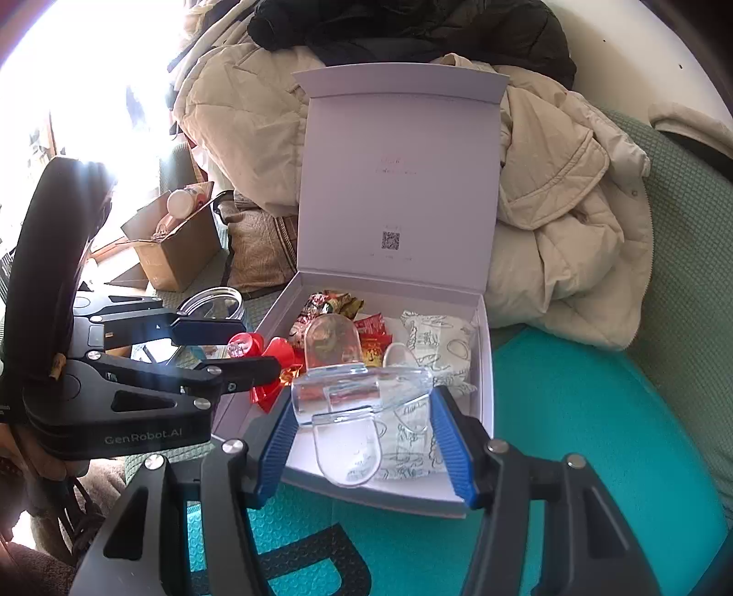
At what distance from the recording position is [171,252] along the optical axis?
36.3cm

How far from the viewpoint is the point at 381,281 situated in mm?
317

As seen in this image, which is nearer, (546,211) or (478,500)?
(478,500)

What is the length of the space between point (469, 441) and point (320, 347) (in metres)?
0.075

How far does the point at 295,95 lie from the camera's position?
303 millimetres

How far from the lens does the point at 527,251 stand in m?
0.277

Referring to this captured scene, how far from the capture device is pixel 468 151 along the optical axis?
0.247 metres

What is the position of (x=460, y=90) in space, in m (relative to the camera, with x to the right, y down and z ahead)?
(0.102, -0.240, 0.214)

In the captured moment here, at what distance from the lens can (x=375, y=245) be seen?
305 mm

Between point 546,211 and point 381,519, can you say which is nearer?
point 381,519

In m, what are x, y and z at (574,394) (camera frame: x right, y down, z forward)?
(0.244, 0.090, 0.250)

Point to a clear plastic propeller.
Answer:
(348,413)

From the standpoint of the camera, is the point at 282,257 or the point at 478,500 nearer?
the point at 478,500

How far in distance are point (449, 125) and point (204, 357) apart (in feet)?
1.160

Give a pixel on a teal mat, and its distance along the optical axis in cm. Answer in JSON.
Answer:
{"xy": [573, 413], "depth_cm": 23.4}

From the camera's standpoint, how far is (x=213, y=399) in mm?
112

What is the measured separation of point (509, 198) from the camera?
0.912 ft

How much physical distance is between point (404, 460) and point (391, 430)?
25mm

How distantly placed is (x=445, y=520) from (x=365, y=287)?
0.845 ft

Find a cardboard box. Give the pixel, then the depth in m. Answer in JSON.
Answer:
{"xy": [179, 252], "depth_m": 0.381}

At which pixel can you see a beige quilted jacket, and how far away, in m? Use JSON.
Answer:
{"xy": [564, 220], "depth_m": 0.267}
